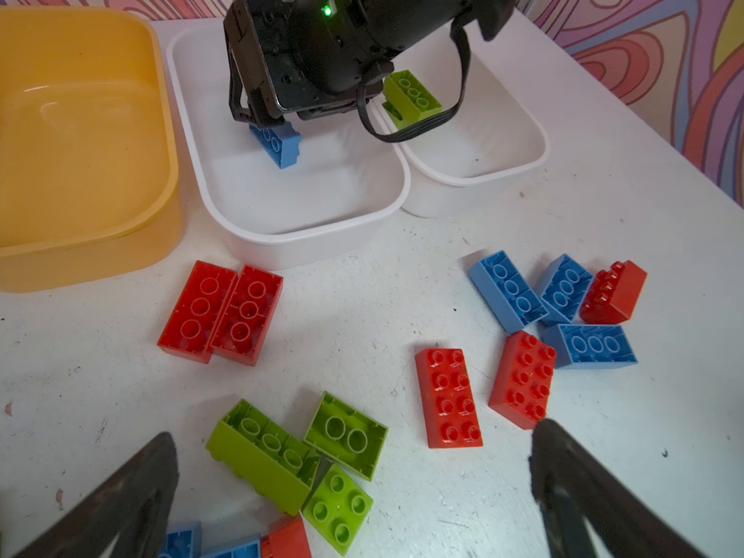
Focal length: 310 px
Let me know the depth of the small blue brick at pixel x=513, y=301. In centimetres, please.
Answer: 27.6 cm
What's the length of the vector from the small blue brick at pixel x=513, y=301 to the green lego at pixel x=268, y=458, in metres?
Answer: 0.233 m
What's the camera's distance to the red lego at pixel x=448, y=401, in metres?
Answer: 0.221 m
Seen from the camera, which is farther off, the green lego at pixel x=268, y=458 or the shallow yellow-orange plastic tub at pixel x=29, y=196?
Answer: The shallow yellow-orange plastic tub
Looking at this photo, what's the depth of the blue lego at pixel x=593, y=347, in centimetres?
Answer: 27.0 cm
